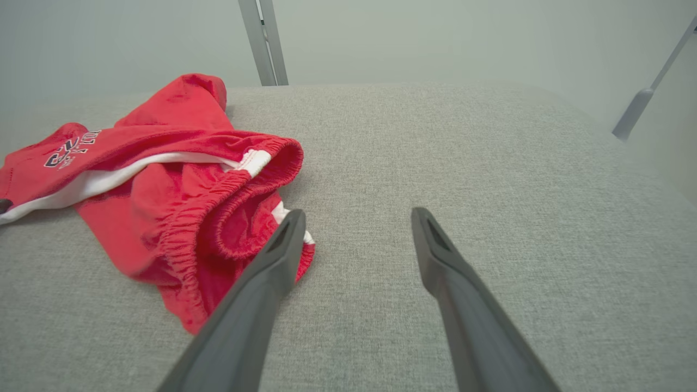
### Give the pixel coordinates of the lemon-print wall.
This image doesn't seem to have a lemon-print wall in it.

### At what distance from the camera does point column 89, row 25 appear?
around 630 millimeters

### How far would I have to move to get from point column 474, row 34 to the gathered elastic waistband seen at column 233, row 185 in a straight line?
around 695 millimeters

